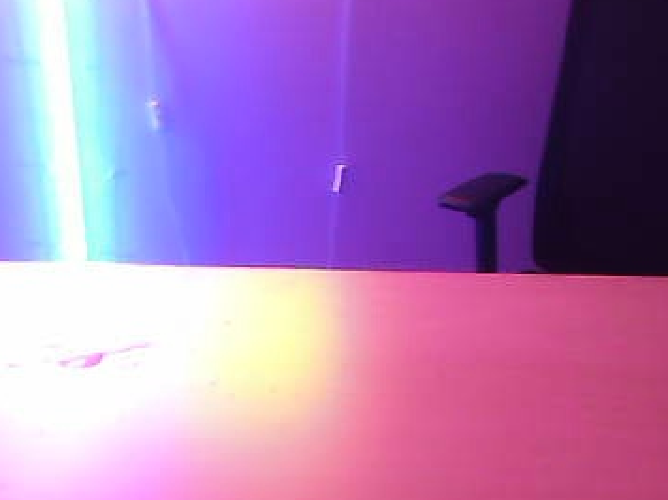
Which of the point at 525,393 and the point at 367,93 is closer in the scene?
the point at 525,393

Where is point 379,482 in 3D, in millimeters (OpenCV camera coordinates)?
(23, 120, 439)

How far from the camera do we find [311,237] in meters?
1.91

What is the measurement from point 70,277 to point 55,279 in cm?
1.2

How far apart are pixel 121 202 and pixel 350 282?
4.299 ft

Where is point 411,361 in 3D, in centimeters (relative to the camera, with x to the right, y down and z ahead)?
(5.1, 7.5, 57.2)

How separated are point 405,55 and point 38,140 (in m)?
0.82

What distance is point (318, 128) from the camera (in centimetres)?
184.0

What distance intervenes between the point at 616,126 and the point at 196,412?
4.018 ft

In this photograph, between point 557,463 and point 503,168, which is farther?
point 503,168

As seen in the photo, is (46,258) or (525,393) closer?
(525,393)

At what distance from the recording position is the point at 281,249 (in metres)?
1.93

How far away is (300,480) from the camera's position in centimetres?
43.9

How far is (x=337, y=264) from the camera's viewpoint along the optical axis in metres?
1.93

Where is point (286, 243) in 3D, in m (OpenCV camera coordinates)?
(-0.106, -0.015, 1.920)

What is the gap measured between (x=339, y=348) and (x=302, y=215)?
1320 millimetres

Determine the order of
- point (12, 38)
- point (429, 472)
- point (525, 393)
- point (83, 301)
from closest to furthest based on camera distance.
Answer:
point (429, 472) → point (525, 393) → point (83, 301) → point (12, 38)

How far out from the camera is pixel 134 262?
195.8cm

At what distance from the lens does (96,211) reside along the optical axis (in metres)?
1.92

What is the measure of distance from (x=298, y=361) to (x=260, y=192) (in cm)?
134.3

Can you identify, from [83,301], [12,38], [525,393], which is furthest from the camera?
[12,38]

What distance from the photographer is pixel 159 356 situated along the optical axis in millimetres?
573

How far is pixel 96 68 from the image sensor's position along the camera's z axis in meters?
1.82
